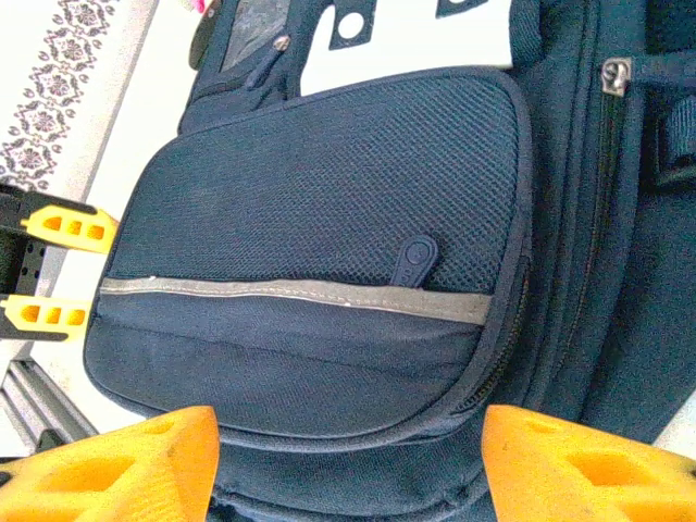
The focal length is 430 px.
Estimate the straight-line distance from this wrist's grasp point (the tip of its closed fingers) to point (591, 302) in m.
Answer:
0.109

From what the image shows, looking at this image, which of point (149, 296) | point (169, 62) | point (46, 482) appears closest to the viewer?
point (46, 482)

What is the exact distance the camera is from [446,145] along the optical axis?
16.6cm

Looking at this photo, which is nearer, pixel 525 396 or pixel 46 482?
pixel 46 482

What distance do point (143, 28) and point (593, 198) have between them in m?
0.801

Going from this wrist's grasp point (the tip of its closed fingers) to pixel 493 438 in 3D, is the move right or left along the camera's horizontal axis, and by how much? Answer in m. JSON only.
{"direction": "right", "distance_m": 0.029}

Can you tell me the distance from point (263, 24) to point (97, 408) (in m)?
0.427

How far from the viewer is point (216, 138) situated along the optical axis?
0.252 metres

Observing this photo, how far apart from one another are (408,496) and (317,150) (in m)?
0.149

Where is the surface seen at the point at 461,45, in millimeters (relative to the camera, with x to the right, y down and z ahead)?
(48, -94, 181)

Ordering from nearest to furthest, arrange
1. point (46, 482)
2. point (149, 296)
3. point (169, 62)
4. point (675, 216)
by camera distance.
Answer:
point (46, 482), point (675, 216), point (149, 296), point (169, 62)

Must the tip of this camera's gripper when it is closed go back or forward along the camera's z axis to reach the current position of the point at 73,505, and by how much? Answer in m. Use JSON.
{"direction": "back", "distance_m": 0.036}

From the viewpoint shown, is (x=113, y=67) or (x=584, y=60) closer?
(x=584, y=60)

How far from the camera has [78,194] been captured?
0.685 m

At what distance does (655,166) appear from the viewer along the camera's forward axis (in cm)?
15.4

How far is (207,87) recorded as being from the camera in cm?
31.9

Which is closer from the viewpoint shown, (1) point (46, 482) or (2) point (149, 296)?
(1) point (46, 482)

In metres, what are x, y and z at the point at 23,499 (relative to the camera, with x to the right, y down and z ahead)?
(-0.044, 0.032, 0.057)

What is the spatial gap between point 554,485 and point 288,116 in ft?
0.685

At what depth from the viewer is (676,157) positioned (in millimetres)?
148

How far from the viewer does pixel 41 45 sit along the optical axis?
0.618 meters

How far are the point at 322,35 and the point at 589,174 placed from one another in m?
0.162

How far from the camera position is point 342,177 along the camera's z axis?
18.6cm

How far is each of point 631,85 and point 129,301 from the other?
0.251m

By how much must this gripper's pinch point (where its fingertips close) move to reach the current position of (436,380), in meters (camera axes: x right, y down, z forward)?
(0.030, 0.004, 0.054)

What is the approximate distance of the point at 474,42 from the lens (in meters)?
0.177

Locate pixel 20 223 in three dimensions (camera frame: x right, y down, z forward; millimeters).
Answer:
(-197, -25, 253)
